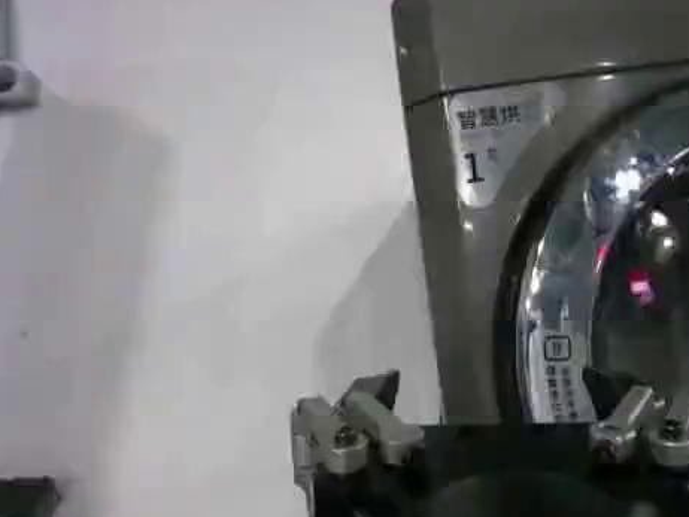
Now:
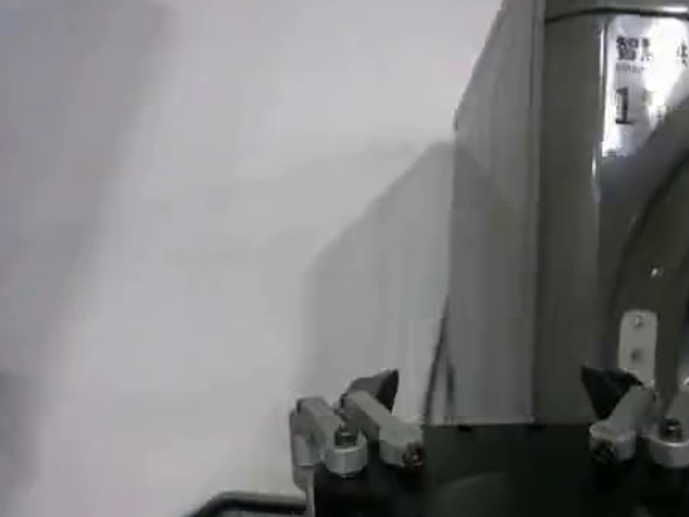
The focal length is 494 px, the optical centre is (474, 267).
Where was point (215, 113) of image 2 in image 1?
[211, 218]
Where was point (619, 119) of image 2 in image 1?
[471, 179]
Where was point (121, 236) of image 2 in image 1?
[149, 339]
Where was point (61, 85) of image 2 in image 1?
[86, 223]
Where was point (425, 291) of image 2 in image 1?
[420, 337]
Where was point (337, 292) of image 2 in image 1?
[340, 353]
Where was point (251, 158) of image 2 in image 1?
[247, 250]
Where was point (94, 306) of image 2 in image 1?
[135, 404]
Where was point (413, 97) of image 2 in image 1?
[380, 165]
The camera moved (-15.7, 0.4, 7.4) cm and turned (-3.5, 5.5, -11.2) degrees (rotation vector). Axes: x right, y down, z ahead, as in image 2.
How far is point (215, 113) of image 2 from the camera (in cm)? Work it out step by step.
Same point in image 1: (211, 218)
Lens distortion: small
With the camera's turn undone = (211, 218) rotated by (3.5, -5.5, 11.2) degrees = (162, 125)
Disparity in x = 162 − 215 = -53 px
Pixels from centre = 162 − 474 = -312 px
Depth = (focal length × move right − pixels from centre × move ahead) / disparity = (494 × (-15.7) − (-312) × 7.4) / (-53) = (-7755.8 − (-2308.8)) / (-53) = -5447 / (-53) = 102.8 cm
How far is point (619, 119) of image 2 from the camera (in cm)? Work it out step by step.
Same point in image 1: (471, 179)
Lens distortion: small
With the camera's turn undone = (471, 179) rotated by (3.5, -5.5, 11.2) degrees = (444, 144)
Disparity in x = 444 − 619 = -175 px
Pixels from centre = 444 − 474 = -30 px
Depth = (focal length × move right − pixels from centre × move ahead) / disparity = (494 × (-15.7) − (-30) × 7.4) / (-175) = (-7755.8 − (-222)) / (-175) = -7533.8 / (-175) = 43.1 cm
